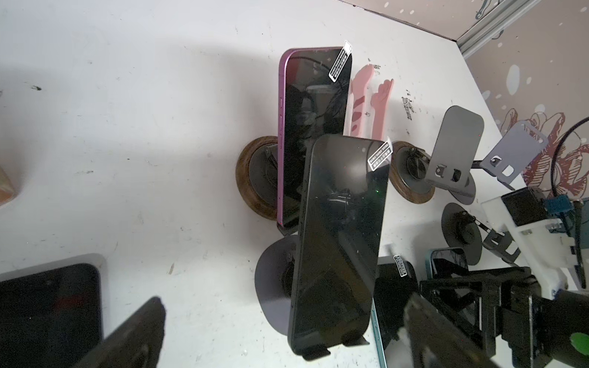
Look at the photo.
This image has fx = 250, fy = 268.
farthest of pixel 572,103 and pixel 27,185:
pixel 572,103
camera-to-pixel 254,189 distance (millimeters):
258
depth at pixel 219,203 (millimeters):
248
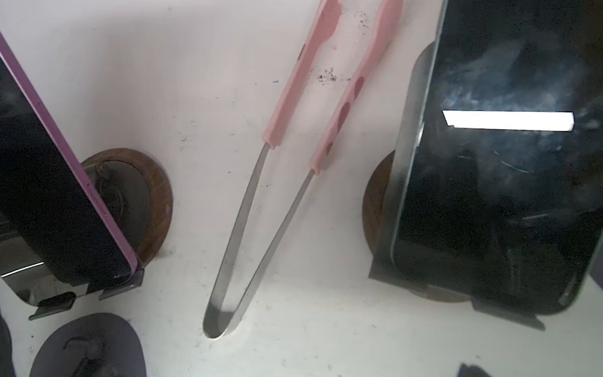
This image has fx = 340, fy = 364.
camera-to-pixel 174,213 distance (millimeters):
237
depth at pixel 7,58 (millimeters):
142
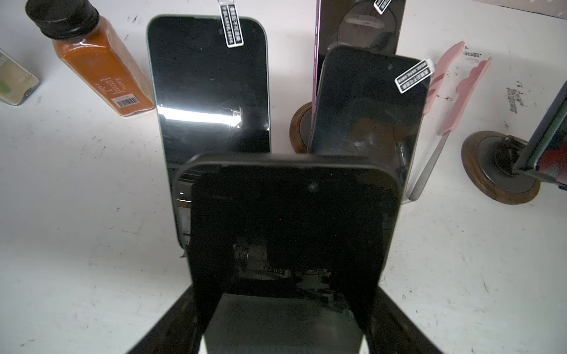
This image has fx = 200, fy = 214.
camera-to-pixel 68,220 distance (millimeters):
199
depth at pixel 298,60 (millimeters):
296
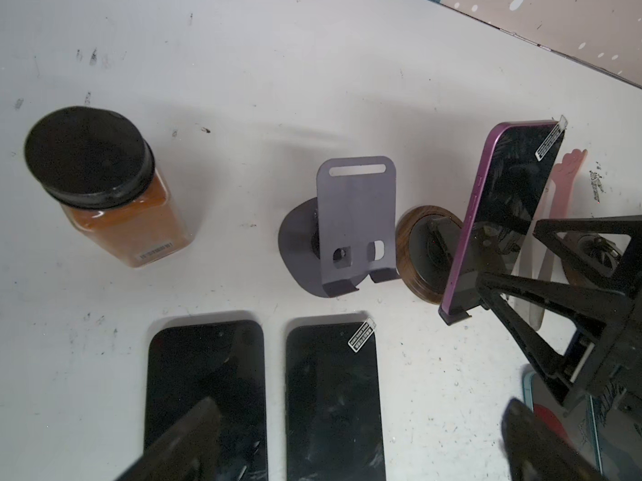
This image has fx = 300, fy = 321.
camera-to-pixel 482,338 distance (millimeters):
280
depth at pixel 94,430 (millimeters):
204
